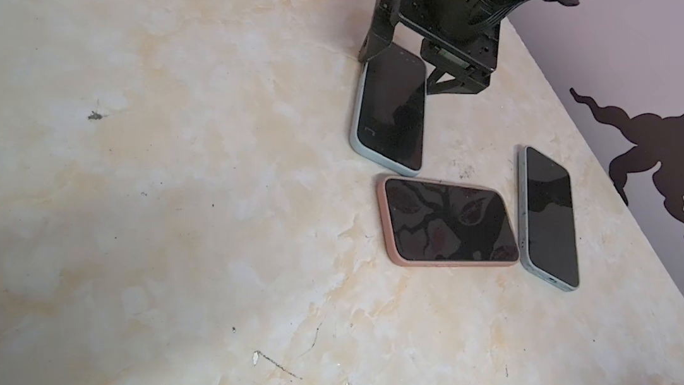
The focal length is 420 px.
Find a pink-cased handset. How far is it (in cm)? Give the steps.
Position in the image: (449, 231)
Endpoints: (447, 183), (447, 265)
Span in pixels = 265 − 183 = 82 px
Real span ≈ 7.6 cm
Depth = focal length × real span ÷ span in pixels = 420 × 7.6 ÷ 82 = 38.9 cm
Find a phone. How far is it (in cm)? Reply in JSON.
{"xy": [389, 117], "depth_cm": 39.9}
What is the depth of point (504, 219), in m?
0.421
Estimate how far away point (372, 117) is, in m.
0.388
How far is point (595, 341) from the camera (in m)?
0.421
